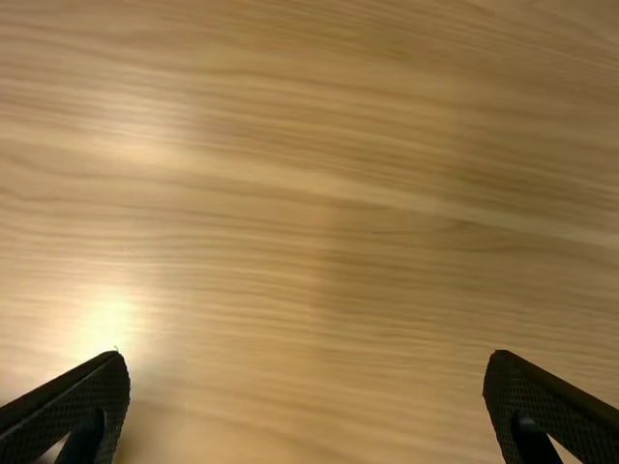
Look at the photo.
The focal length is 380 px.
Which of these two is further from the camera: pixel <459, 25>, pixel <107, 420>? pixel <459, 25>
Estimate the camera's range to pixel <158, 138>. 239 millimeters
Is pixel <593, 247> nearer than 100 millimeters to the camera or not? no
